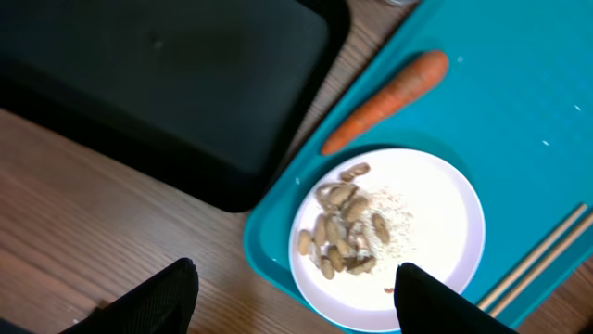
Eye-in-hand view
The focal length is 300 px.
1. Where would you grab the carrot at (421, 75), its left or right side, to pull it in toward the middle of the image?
Left.
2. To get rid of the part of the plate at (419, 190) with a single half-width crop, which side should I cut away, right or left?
Right.
